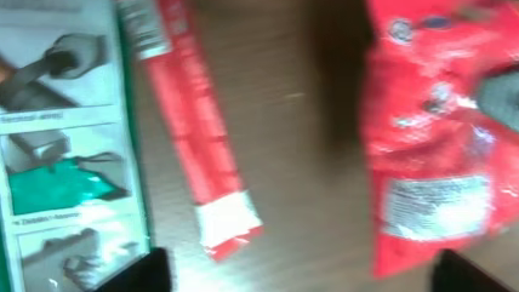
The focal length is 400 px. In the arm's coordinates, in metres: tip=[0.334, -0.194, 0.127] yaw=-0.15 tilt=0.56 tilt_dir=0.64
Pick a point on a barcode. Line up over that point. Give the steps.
Barcode: pixel (143, 24)
Spot straight below the gripper: (201, 177)
Offset right in the image ≈ -0.027 m
Offset up in the image ≈ 0.080 m
Image right, in the arm's axes = (cos(yaw), sin(yaw)) = (cos(-0.15), sin(-0.15)) = (0.989, -0.149)
Image up, in the arm's axes = (-sin(yaw), cos(yaw)) = (0.149, 0.989)
Move = offset right × image right + offset up × image up = -0.027 × (0.989, -0.149) + 0.080 × (0.149, 0.989) = (-0.015, 0.083) m
Target = tip + move = (0.334, -0.194) + (-0.015, 0.083) = (0.319, -0.111) m
Length of the move = √((-0.015)² + 0.083²) = 0.084 m
Lined up already (within 0.02 m)? 0.084 ≥ 0.02, so no
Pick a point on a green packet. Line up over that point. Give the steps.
Green packet: pixel (20, 68)
Spot straight below the gripper: (201, 177)
Offset right in the image ≈ -0.079 m
Offset up in the image ≈ 0.056 m
Image right, in the arm's axes = (cos(yaw), sin(yaw)) = (cos(-0.15), sin(-0.15)) = (0.989, -0.149)
Image up, in the arm's axes = (-sin(yaw), cos(yaw)) = (0.149, 0.989)
Move = offset right × image right + offset up × image up = -0.079 × (0.989, -0.149) + 0.056 × (0.149, 0.989) = (-0.070, 0.067) m
Target = tip + move = (0.334, -0.194) + (-0.070, 0.067) = (0.264, -0.127) m
Length of the move = √((-0.070)² + 0.067²) = 0.097 m
Lined up already (within 0.02 m)? 0.097 ≥ 0.02, so no
